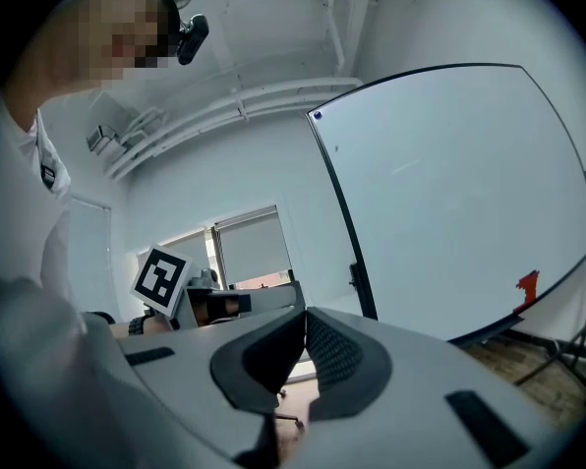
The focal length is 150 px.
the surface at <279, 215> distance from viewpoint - 142 cm.
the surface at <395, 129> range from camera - 33 cm.
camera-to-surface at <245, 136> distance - 152 cm.
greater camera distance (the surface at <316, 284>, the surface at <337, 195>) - The surface at <316, 284>.
